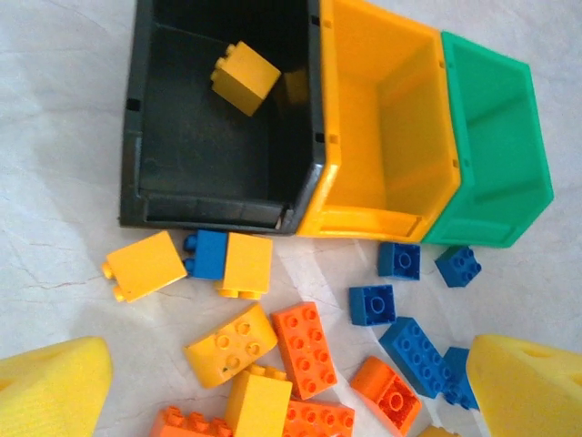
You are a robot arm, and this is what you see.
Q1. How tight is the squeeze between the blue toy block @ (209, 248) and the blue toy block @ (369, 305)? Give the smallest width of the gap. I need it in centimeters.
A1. 11

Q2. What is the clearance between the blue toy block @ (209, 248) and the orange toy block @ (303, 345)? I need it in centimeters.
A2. 5

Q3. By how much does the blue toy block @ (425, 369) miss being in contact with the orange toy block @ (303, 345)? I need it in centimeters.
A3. 6

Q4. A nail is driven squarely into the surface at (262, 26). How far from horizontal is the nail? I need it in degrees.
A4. 1

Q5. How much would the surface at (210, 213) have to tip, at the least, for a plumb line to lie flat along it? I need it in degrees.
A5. 45

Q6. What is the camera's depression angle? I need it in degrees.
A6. 62

